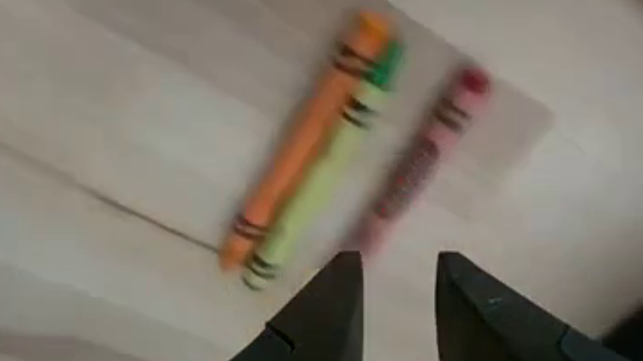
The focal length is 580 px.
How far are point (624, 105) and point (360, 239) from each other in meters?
0.088

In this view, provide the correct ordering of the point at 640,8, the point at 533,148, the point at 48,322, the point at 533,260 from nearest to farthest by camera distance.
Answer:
1. the point at 640,8
2. the point at 533,148
3. the point at 533,260
4. the point at 48,322

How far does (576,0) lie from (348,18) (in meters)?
0.059

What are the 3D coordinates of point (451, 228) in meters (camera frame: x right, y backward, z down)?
(0.042, -0.183, 0.015)

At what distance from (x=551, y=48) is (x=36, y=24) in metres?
0.138

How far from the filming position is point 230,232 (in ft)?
0.623

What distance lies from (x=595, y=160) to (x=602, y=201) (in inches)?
0.60

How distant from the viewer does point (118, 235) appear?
7.68 inches

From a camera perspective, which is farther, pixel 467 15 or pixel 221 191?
pixel 221 191

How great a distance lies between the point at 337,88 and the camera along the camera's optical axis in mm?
157

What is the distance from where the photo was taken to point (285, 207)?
0.176m

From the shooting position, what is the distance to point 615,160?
166 mm

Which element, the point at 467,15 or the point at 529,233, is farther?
the point at 529,233

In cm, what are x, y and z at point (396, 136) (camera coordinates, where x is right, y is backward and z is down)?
(2.2, -16.8, -1.3)

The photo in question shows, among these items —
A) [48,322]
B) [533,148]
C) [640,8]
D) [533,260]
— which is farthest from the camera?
[48,322]

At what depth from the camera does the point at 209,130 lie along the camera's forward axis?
6.79 inches

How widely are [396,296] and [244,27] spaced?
0.102 metres

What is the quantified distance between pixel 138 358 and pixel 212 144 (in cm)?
10.0

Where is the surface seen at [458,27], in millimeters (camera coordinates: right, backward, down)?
(36, -151, -40)

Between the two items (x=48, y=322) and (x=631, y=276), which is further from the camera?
(x=48, y=322)

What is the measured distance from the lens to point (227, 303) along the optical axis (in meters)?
0.206

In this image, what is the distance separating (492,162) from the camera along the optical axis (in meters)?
0.170

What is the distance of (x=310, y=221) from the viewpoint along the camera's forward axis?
0.598 ft
